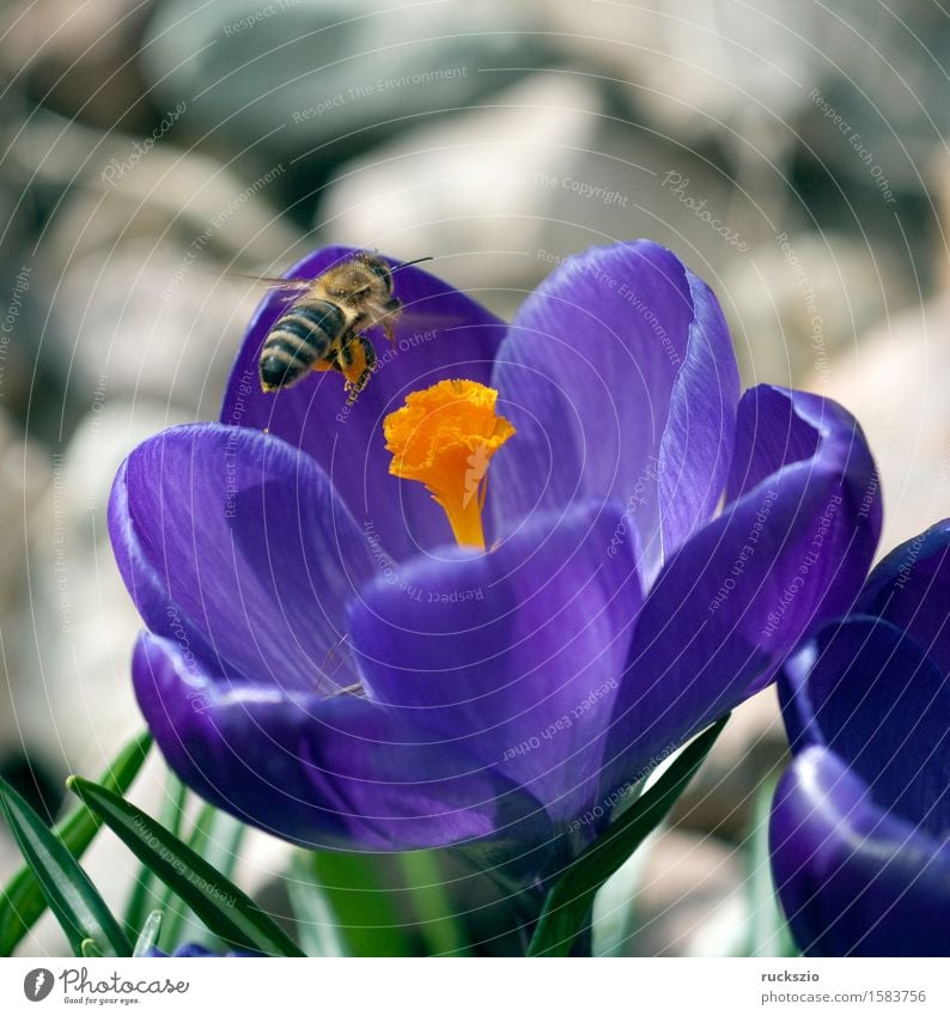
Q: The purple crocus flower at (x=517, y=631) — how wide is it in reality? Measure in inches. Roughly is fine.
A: I'd estimate 2 in.
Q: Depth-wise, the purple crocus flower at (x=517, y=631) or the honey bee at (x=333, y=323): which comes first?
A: Pretty sure it's the purple crocus flower.
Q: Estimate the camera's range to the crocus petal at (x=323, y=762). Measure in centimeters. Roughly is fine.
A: Close to 13 cm.
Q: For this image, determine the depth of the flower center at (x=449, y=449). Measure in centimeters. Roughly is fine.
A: Looks like 15 cm.
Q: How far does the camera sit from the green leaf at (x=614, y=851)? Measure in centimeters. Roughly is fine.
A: It's roughly 13 cm from the lens.
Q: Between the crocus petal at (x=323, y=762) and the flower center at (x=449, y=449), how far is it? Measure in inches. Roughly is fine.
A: Roughly 1 in.
